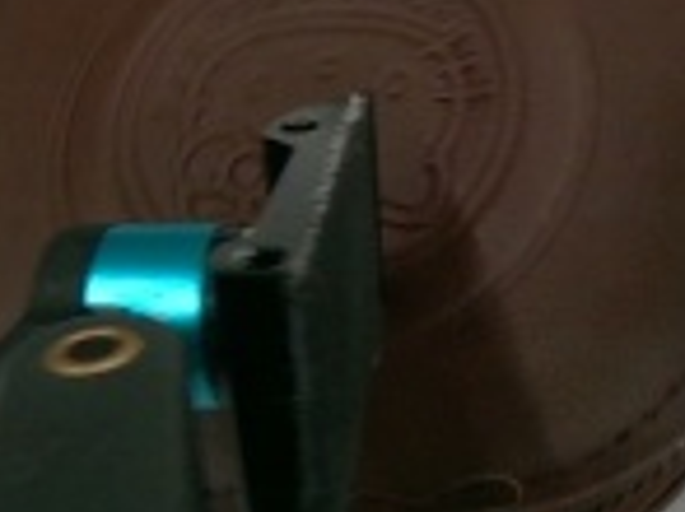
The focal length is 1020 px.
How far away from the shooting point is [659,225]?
9.1 centimetres

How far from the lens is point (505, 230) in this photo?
0.095 meters

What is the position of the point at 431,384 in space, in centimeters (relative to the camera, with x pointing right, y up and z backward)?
(0.8, -1.2, -9.2)

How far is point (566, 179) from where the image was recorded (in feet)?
0.314

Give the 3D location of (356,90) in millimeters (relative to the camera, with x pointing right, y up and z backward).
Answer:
(2, 18, -109)

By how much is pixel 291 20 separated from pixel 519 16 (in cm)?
2.7

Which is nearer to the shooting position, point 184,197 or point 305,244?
point 305,244

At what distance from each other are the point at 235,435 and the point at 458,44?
1.99 inches

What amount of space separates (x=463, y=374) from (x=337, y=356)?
15mm

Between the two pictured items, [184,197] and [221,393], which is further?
[184,197]

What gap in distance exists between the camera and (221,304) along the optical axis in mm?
75

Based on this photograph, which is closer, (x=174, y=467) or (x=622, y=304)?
(x=174, y=467)

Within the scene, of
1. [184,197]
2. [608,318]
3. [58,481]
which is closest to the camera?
[58,481]

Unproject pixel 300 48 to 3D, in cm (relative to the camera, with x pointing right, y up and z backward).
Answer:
(-0.4, 2.3, -11.4)

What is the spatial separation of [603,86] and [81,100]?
0.061m

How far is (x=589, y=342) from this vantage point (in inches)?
3.48

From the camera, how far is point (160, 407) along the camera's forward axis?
6.6 centimetres

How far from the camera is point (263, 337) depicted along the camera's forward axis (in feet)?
0.244

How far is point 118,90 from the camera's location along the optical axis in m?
0.121

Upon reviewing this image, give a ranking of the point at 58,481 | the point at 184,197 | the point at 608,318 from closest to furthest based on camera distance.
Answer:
the point at 58,481 < the point at 608,318 < the point at 184,197

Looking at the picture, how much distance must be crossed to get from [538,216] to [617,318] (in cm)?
1.3

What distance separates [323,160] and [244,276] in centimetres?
1.6

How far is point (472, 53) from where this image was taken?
10.6 cm
